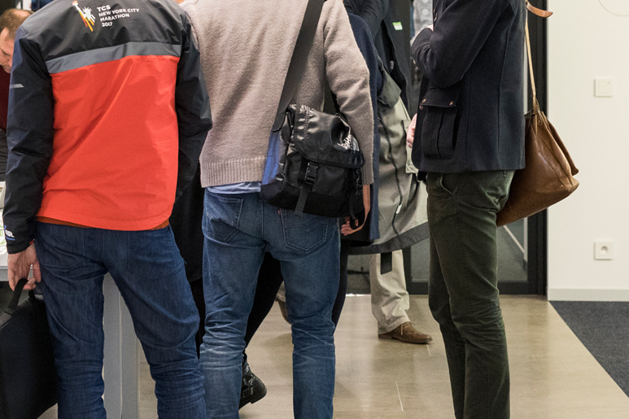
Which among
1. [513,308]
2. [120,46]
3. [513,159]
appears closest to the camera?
[120,46]

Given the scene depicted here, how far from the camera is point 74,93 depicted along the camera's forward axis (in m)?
3.06

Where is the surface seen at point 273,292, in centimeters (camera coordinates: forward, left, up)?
(404, 13, -26)

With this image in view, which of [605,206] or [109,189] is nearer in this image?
[109,189]

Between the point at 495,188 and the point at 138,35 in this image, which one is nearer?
the point at 138,35

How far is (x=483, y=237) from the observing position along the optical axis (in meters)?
3.73

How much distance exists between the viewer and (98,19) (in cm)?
305

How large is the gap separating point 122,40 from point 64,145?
29cm

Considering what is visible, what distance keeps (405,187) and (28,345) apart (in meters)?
2.04

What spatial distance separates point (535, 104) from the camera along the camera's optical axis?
3798 millimetres

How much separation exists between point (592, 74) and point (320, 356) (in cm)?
335

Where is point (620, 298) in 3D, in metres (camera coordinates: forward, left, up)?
(6.72, -1.56, -0.45)

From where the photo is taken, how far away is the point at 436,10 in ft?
12.0

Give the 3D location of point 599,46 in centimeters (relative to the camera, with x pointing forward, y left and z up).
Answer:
(656, -145, 83)

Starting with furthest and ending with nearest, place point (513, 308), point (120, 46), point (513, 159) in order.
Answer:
point (513, 308) > point (513, 159) > point (120, 46)

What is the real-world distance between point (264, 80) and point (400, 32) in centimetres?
295

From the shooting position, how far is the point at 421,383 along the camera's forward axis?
506cm

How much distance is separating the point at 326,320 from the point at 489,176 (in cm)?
62

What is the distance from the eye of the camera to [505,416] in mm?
3874

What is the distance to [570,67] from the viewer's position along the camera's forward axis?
658cm

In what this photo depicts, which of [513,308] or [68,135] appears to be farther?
[513,308]

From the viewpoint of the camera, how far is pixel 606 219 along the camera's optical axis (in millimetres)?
6690

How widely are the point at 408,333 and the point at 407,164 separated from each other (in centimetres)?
106
